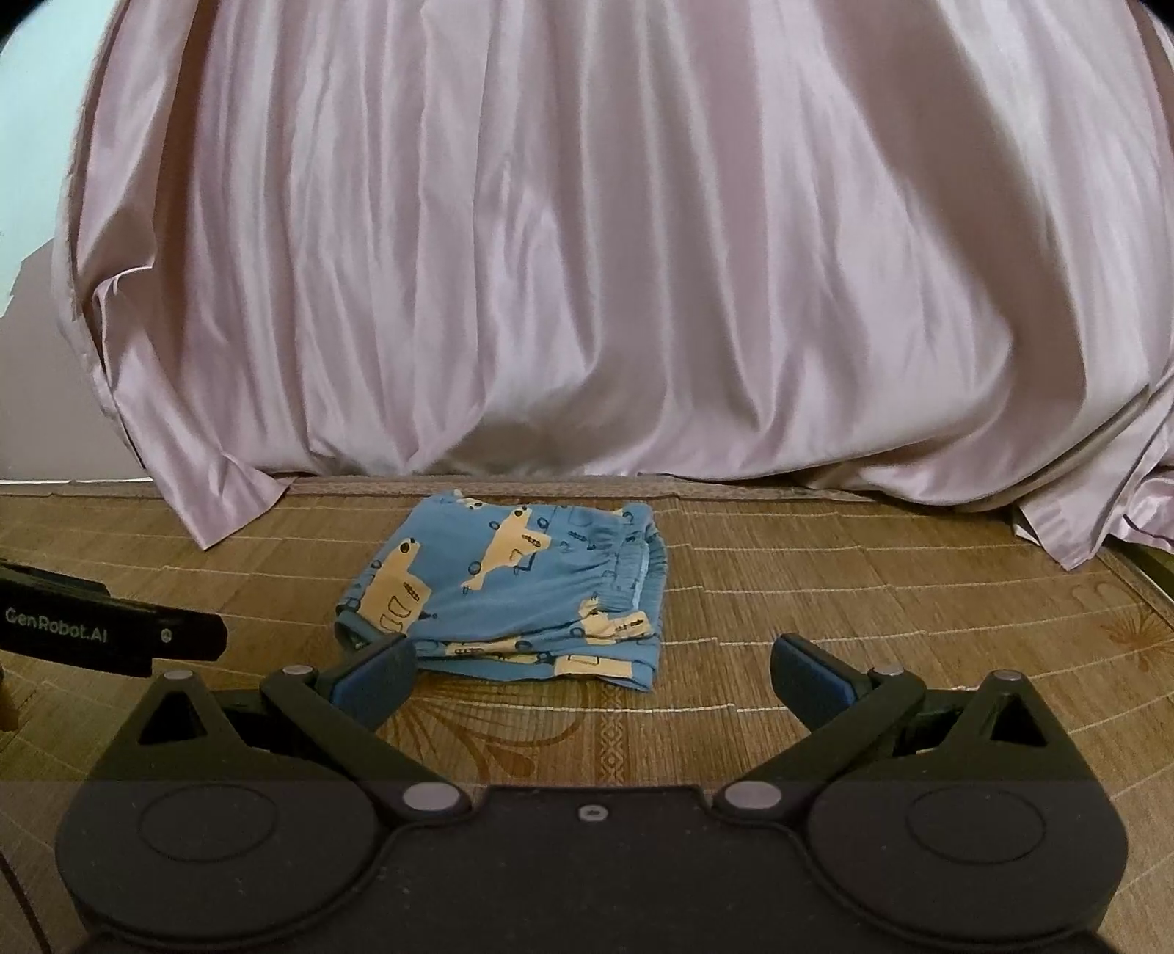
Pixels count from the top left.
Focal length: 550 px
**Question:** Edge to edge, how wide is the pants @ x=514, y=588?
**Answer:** 7.6 inches

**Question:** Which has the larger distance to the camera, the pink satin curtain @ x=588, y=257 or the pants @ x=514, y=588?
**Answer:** the pink satin curtain

